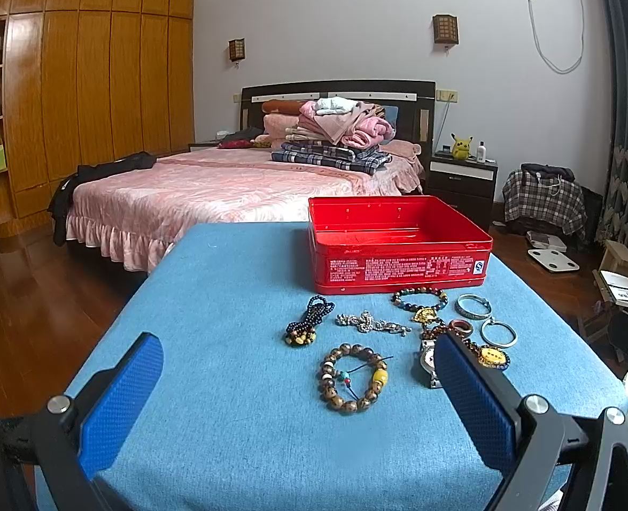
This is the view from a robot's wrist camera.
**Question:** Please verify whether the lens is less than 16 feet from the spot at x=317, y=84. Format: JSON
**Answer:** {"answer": true}

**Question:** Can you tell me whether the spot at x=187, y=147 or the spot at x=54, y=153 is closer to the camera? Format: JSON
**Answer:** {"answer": "spot at x=54, y=153"}

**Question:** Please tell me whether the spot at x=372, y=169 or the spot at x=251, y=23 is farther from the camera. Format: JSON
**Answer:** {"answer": "spot at x=251, y=23"}

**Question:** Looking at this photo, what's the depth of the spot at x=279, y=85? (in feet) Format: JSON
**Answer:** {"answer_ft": 9.3}

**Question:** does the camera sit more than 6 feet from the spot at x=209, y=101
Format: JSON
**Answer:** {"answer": true}

